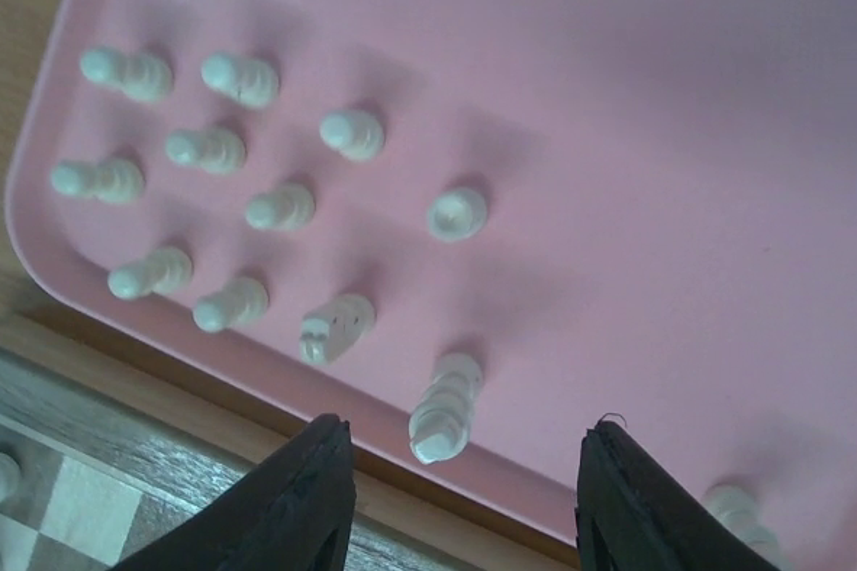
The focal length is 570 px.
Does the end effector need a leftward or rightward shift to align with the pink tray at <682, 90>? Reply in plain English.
In the photo, the pink tray at <682, 90> is found to the right of the gripper.
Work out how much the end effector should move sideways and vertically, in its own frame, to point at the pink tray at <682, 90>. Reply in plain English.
To line the gripper up with the pink tray at <682, 90> in its own frame, it should move 0.064 metres right and 0.040 metres up.
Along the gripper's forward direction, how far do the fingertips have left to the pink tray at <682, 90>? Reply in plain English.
Counting only the direction the gripper points, the pink tray at <682, 90> is ahead of the jaw tips by 0.109 metres.
